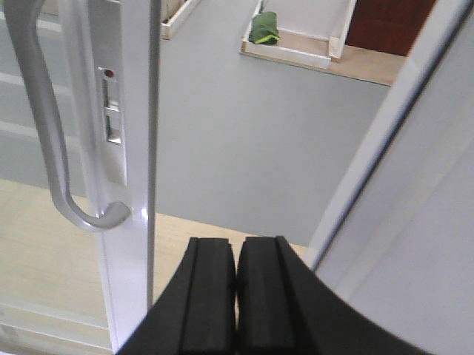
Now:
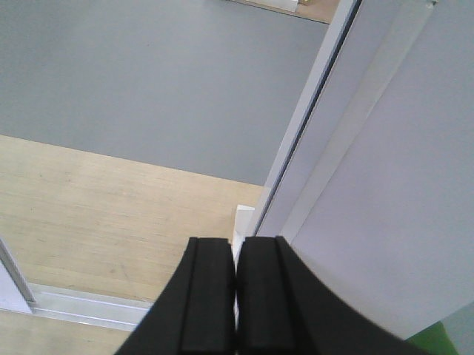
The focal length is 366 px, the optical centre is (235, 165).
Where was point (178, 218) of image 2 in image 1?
hidden
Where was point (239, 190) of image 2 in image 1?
hidden
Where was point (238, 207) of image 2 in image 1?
hidden
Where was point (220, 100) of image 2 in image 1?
[253, 154]
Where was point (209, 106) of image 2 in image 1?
[243, 160]
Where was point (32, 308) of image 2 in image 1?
out of view
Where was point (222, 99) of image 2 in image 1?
[255, 154]
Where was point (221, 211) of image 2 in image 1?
hidden
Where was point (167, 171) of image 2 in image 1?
[197, 226]
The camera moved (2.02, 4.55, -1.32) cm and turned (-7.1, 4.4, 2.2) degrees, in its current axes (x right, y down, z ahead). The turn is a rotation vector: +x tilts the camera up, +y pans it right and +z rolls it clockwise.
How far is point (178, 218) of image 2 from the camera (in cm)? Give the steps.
In image 1: hidden, so can't triangulate
Depth by eye ~ 135.6 cm
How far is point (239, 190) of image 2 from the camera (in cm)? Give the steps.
In image 1: hidden, so can't triangulate
Depth by eye ~ 152.3 cm
